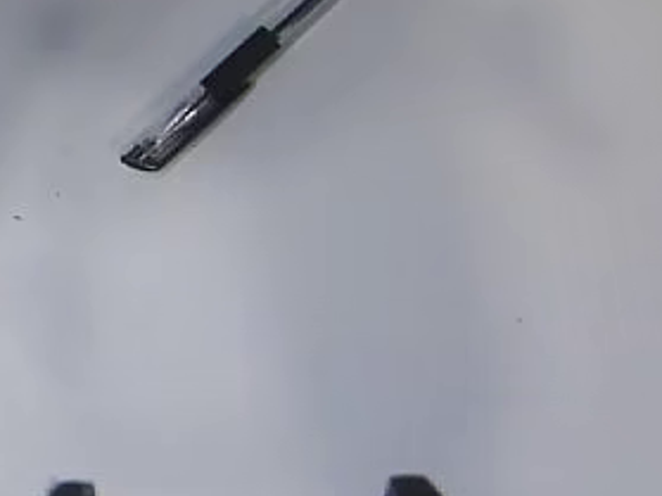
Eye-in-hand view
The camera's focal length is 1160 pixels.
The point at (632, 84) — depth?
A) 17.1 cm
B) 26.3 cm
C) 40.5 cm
C
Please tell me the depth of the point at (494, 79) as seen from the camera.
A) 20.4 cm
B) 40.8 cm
B
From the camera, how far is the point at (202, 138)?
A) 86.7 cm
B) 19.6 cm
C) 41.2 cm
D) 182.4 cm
C
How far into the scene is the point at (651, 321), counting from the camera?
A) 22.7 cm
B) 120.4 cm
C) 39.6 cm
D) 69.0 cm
C
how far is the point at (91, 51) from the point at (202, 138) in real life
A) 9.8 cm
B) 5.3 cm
B
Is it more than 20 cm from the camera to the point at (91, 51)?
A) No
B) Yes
B
